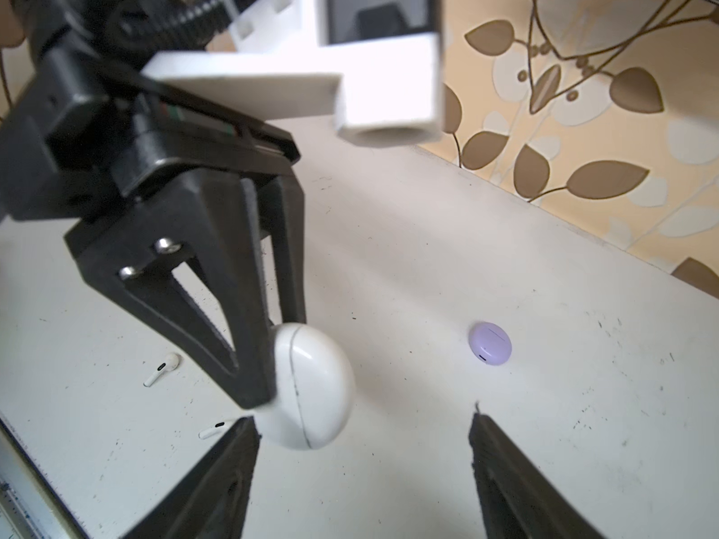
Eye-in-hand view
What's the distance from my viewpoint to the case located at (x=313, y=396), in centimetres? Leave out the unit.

12

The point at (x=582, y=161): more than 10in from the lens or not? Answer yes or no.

yes

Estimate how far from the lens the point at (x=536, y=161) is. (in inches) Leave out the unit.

23

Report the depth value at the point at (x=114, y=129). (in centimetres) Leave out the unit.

8

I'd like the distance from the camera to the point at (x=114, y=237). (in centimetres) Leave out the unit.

10

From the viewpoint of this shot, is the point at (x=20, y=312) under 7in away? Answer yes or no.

no

